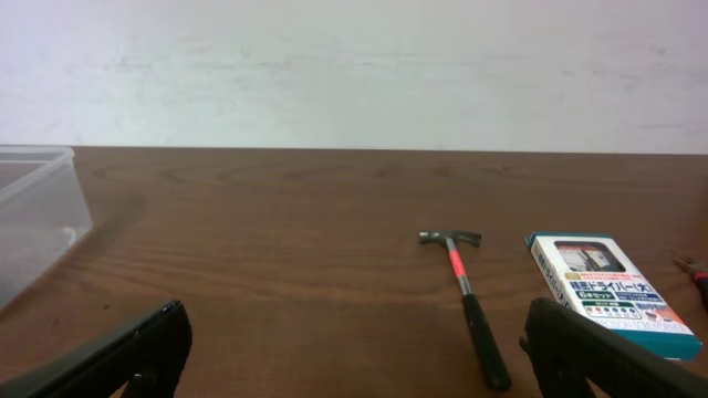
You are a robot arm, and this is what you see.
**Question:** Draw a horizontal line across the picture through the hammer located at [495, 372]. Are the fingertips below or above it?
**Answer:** Above

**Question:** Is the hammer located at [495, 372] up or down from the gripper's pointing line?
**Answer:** Down

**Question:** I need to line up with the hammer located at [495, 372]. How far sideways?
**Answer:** Right 10.1 cm

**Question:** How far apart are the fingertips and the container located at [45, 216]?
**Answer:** Approximately 39.3 cm

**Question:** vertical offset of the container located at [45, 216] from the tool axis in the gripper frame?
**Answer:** Down 9.1 cm

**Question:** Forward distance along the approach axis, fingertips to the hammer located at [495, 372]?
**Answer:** Approximately 10.7 cm

